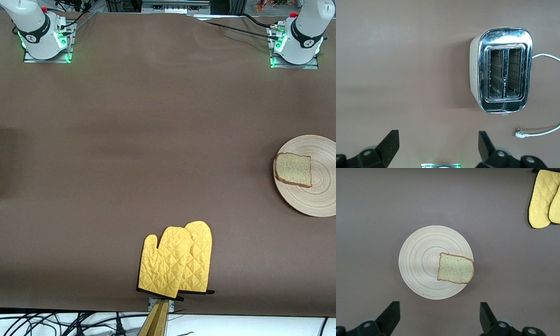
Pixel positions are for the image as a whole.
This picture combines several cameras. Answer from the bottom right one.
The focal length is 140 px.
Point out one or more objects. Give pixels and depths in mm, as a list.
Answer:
- plate [420,262]: 565 mm
- bread [455,269]: 538 mm

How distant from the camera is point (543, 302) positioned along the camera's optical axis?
1.963 ft

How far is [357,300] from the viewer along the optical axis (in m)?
0.603

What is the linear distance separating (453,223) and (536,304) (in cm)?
51.5

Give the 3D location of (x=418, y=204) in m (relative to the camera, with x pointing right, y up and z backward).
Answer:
(-0.126, 0.201, -0.555)

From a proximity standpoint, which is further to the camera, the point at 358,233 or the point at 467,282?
the point at 358,233

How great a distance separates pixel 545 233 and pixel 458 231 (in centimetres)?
36.3

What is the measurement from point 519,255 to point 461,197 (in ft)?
1.122

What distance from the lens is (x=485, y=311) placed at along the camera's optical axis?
126 mm

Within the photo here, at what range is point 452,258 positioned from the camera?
0.537 metres

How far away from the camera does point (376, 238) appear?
571 millimetres

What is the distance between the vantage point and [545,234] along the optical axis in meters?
0.564

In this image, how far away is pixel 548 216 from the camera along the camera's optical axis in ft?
1.790

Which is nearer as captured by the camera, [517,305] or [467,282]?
[467,282]

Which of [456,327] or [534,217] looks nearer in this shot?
[534,217]

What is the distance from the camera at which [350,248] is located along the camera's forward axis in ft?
1.891

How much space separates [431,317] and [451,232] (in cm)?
39.5

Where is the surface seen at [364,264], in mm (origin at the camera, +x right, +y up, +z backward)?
(-367, -47, -585)
